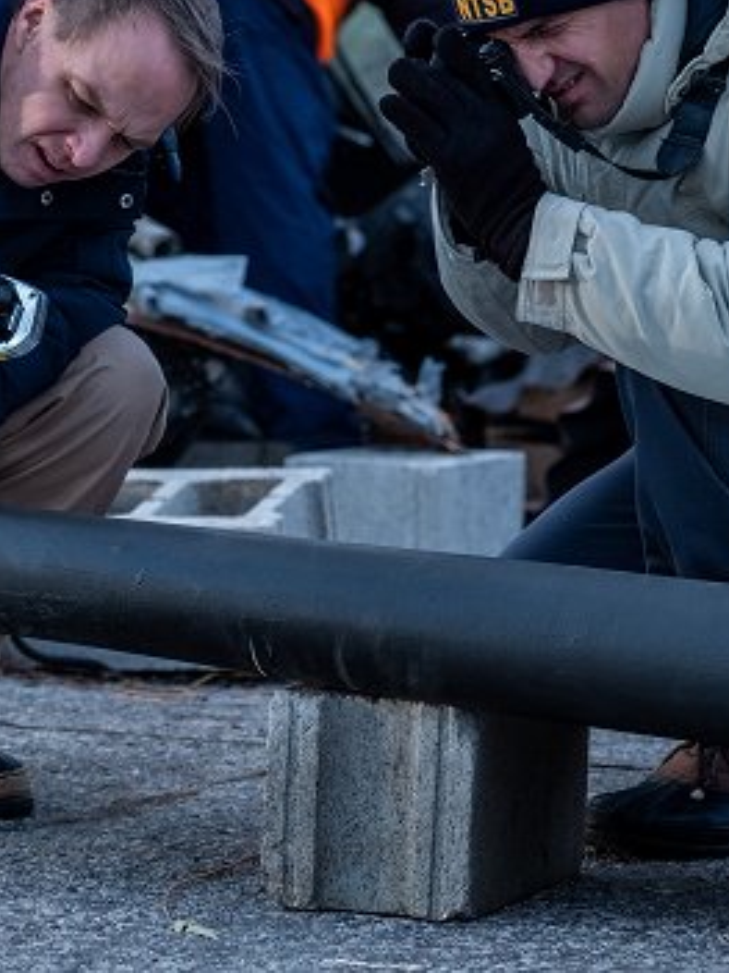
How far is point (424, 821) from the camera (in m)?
5.20
